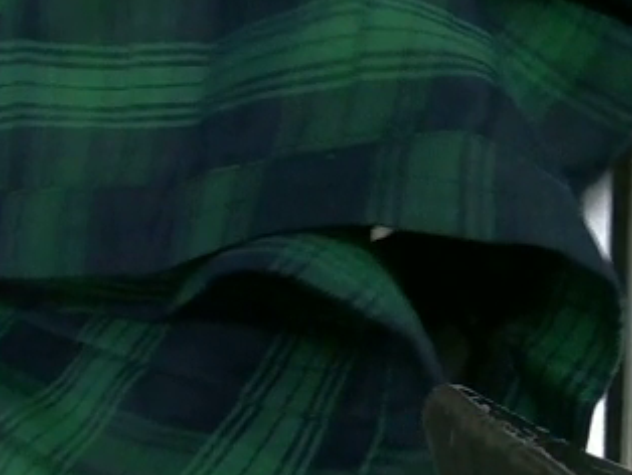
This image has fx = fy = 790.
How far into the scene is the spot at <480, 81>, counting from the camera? 27.0 cm
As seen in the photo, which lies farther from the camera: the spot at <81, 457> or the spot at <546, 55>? The spot at <546, 55>
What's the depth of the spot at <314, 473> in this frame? 23.8 cm
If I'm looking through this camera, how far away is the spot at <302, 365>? 27.8 cm
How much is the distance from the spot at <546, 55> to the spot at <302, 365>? 16.5 cm
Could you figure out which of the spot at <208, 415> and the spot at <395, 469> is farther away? The spot at <208, 415>
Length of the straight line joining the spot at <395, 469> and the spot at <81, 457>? 11.4 cm
